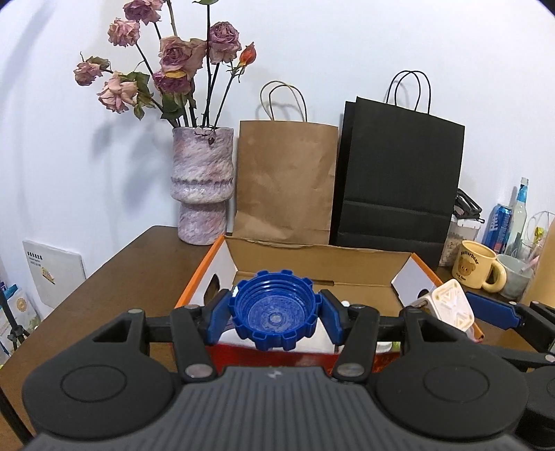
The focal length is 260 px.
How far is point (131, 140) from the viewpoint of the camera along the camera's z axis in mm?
574

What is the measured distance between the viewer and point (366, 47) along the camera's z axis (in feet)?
1.503

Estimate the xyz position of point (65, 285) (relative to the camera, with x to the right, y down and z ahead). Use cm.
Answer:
(-83.0, 21.4, 75.8)

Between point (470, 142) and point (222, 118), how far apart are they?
2.096ft

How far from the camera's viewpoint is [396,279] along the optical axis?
1.389 feet

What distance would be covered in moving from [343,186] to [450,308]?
1.208ft

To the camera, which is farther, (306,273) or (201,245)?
(201,245)

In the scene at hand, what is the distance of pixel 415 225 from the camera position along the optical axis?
0.482 m

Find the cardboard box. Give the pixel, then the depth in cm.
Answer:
(322, 256), 41.9 cm

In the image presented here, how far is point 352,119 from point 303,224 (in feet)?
0.797

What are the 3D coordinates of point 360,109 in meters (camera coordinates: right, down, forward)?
(0.158, -0.228, 0.426)

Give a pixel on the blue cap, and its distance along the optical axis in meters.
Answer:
[274,312], 0.146 meters

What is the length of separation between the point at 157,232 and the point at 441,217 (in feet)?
2.107

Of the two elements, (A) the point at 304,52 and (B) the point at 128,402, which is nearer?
(B) the point at 128,402

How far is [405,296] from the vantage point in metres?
0.378

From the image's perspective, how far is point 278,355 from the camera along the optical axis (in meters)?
0.200

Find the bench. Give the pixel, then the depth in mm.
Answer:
[131, 274], 399 mm

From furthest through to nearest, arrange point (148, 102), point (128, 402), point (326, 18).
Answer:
point (326, 18), point (148, 102), point (128, 402)

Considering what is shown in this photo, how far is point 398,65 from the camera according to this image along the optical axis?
466mm

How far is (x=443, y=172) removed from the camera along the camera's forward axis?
1.443 ft
